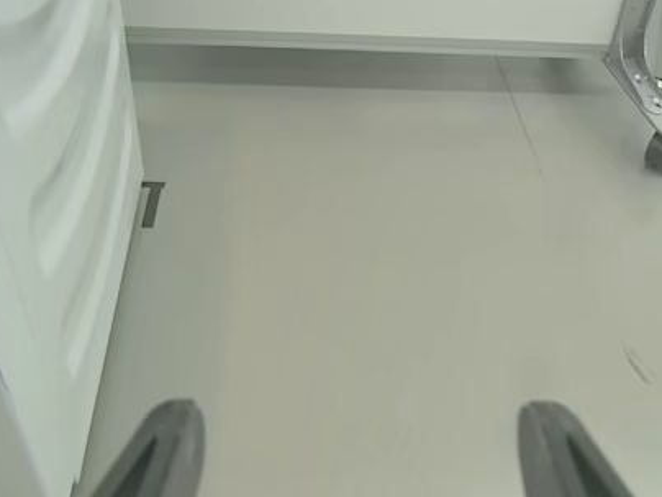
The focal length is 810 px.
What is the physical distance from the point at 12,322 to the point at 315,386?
0.285m

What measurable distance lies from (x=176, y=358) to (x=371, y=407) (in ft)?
0.555

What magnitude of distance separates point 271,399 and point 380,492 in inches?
4.87

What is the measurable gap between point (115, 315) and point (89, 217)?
12.4 cm

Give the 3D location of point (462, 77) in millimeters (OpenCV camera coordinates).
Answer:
(173, -219, 1120)

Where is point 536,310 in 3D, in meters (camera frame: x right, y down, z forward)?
(0.189, 0.057, 0.740)

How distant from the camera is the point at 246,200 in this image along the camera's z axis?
0.863 m

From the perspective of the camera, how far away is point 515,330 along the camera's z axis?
0.719 meters

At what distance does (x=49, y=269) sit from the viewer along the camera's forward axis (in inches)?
19.62

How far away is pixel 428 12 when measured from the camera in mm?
985

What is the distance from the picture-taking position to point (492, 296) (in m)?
0.757

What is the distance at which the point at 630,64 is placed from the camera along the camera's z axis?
102.1 cm

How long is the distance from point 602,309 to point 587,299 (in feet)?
0.058

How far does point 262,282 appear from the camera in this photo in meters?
0.756

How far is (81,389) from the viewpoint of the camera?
0.562 m

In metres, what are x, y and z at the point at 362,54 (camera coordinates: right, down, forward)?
(0.043, -0.254, 1.152)

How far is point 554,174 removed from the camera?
0.933 m
